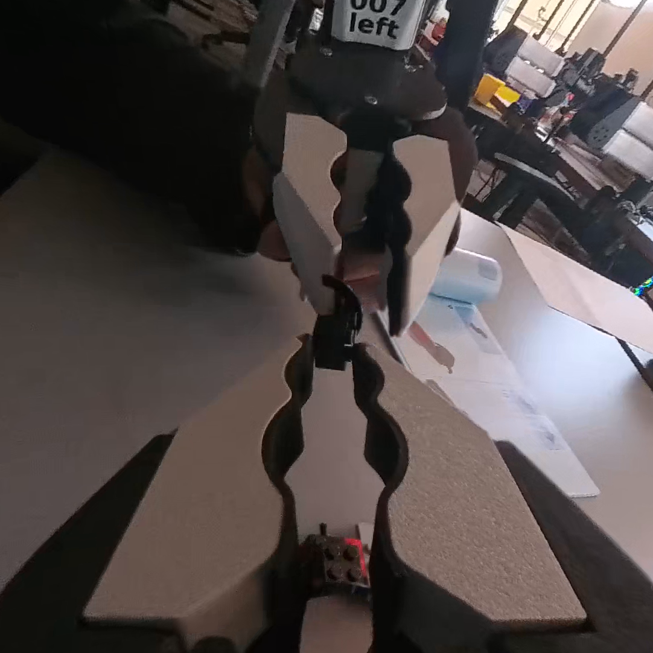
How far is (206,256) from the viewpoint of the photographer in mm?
322

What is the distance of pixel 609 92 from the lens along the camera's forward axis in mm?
1174

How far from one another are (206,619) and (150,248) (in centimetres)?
27.1

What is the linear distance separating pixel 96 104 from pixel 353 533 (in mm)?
289

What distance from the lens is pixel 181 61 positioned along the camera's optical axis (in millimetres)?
317

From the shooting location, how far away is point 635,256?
4.196ft

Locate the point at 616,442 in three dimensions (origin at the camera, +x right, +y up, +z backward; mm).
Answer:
(238, -97, -384)

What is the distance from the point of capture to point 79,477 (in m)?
0.178

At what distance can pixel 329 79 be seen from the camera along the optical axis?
0.228m

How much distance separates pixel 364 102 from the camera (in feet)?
0.726

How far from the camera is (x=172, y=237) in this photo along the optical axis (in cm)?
32.1

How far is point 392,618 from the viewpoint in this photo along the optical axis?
73mm

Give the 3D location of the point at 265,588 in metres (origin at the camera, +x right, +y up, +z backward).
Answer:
(-0.009, -0.038, -0.066)

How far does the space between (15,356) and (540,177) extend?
1314mm

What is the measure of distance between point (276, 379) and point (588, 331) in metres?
0.534

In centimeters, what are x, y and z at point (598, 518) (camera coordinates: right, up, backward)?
(17.6, -12.5, -29.6)

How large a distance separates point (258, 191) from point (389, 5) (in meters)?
0.111
